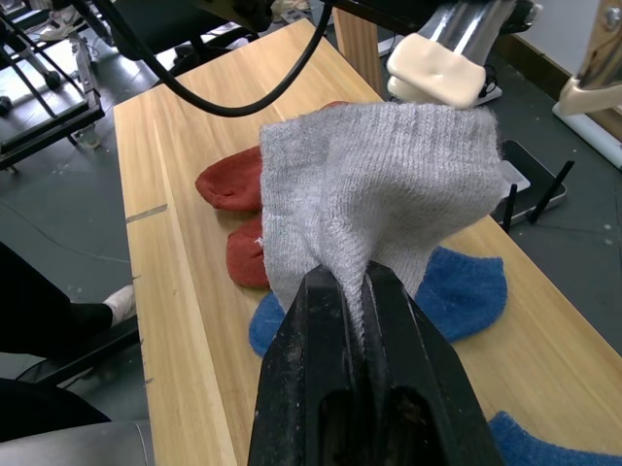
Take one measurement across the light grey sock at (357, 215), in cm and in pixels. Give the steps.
True size ≈ 6.1 cm
Endpoints: (262, 218), (488, 213)
Size in pixels = √((488 - 262)² + (218 - 213)²) = 226 px
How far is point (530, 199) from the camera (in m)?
0.908
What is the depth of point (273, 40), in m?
0.525
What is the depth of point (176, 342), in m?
0.280
